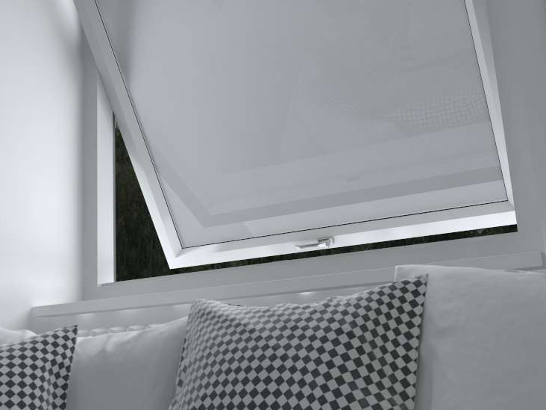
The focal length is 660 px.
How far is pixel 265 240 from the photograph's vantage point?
2.30m

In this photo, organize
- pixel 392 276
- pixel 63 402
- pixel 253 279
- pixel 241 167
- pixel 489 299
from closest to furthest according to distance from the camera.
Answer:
1. pixel 489 299
2. pixel 63 402
3. pixel 392 276
4. pixel 253 279
5. pixel 241 167

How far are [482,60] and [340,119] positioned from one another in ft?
1.48

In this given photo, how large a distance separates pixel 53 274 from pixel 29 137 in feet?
1.43

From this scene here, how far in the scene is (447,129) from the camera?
194 centimetres

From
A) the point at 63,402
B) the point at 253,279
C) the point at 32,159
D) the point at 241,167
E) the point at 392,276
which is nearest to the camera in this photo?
the point at 63,402

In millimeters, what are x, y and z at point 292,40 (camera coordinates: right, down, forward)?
(60, -501, 2022)

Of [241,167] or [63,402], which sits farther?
[241,167]

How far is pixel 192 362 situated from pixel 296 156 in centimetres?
106

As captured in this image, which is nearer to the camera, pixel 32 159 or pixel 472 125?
pixel 472 125

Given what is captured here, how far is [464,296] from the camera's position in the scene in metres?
1.05

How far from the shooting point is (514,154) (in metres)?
1.58

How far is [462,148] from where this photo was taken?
1939mm

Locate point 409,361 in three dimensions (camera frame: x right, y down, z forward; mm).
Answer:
(220, 252, 1077)

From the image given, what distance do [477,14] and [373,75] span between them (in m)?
0.34

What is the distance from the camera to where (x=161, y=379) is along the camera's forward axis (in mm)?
1301

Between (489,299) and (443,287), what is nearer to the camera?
(489,299)

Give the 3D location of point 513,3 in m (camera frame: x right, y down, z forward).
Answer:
(0.54, -0.45, 1.50)

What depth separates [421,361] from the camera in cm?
108

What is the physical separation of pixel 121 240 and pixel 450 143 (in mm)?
6173

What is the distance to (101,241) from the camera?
2184 millimetres

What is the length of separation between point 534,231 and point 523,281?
1.83 ft

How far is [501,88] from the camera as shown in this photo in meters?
1.62
